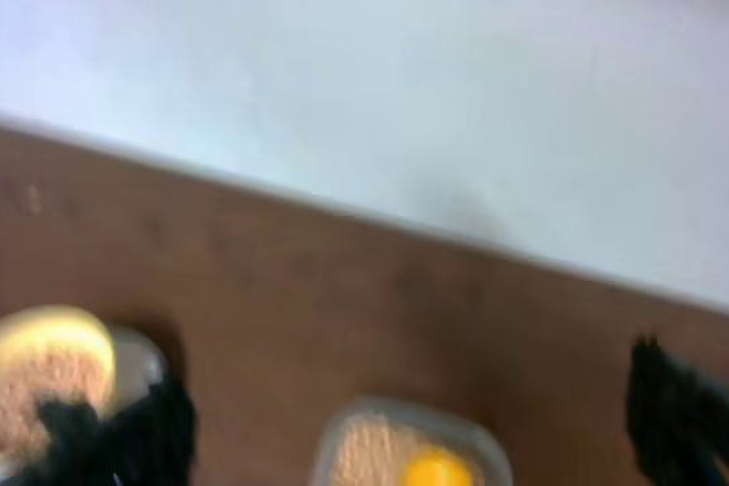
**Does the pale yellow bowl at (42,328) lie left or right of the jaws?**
left

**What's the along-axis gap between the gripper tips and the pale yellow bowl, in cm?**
23 cm

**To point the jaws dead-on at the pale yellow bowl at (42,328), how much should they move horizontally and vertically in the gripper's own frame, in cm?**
30 cm left / 15 cm down

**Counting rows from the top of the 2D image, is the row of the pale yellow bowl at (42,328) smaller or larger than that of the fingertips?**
smaller

